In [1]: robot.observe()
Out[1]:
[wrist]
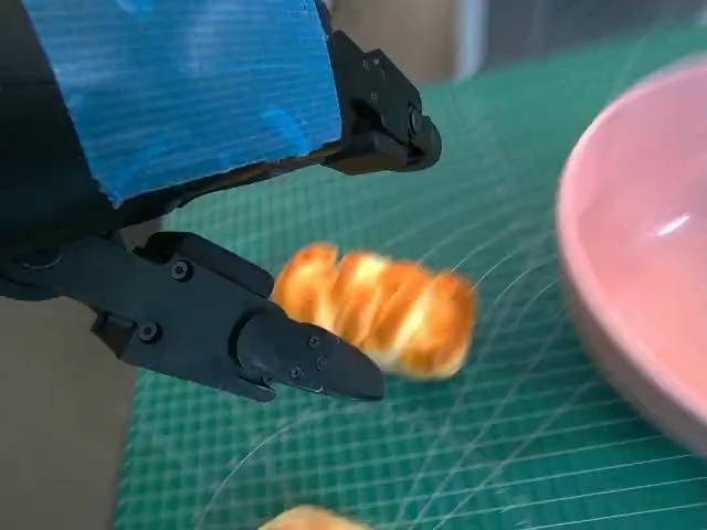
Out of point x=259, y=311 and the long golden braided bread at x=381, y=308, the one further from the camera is the long golden braided bread at x=381, y=308.
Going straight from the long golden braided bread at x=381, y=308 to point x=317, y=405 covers 7 cm.
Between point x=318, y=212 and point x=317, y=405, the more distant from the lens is point x=318, y=212.
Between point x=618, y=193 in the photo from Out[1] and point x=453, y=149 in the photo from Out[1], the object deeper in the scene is point x=453, y=149 in the photo from Out[1].
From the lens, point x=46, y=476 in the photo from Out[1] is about 26 cm away.
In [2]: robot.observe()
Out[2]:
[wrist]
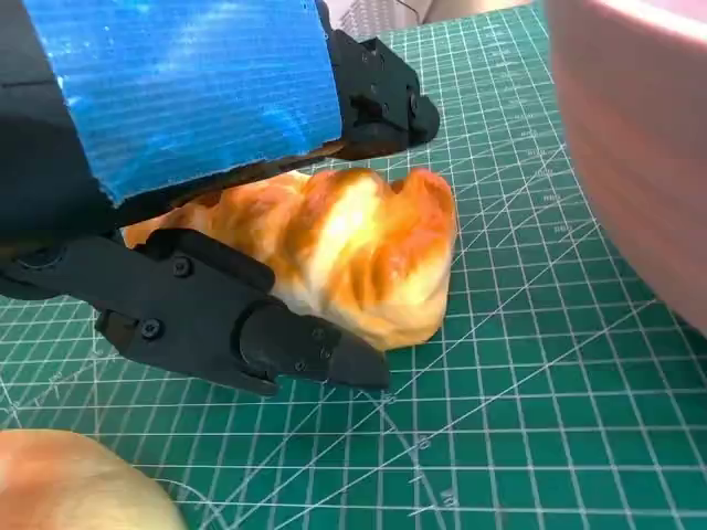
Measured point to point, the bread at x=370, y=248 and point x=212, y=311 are 5 cm apart.
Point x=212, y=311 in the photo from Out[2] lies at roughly 9 cm from the camera.
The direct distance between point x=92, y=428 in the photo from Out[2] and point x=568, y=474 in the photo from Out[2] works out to 15 cm.
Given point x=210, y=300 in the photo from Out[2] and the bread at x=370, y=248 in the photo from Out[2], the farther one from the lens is the bread at x=370, y=248 in the photo from Out[2].
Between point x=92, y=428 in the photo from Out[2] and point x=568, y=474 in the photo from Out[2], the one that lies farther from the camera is point x=92, y=428 in the photo from Out[2].
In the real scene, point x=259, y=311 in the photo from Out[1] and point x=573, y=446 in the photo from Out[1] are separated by 20 cm, point to point.
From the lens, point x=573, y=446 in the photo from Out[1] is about 22 cm away.
